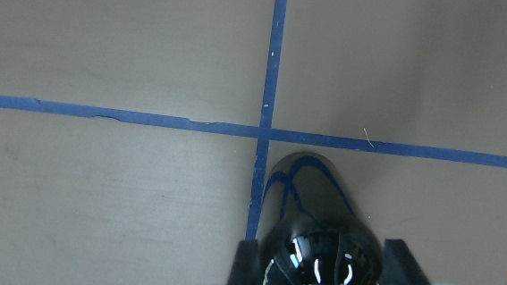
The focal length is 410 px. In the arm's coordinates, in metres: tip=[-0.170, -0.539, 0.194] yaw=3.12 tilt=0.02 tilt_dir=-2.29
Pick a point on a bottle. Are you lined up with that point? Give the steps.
Bottle: at (320, 255)
Where the gripper would land: (313, 227)
Gap right in the image ~ 0.002 m
Gap up in the image ~ -0.009 m
Image right, in the arm's axes = (cos(yaw), sin(yaw)) = (cos(3.12), sin(3.12)) = (-1.000, 0.022)
Image up, in the arm's axes = (-sin(yaw), cos(yaw)) = (-0.022, -1.000)
Move = gap right * image right + gap up * image up = 0.002 * (-1.000, 0.022) + (-0.009) * (-0.022, -1.000) = (-0.002, 0.009) m
Goal = tip + move = (-0.170, -0.539) + (-0.002, 0.009) = (-0.172, -0.530) m
Length of the move = sqrt((-0.002)**2 + 0.009**2) = 0.009 m
Lined up (within 0.02 m)? 0.009 < 0.02, so yes
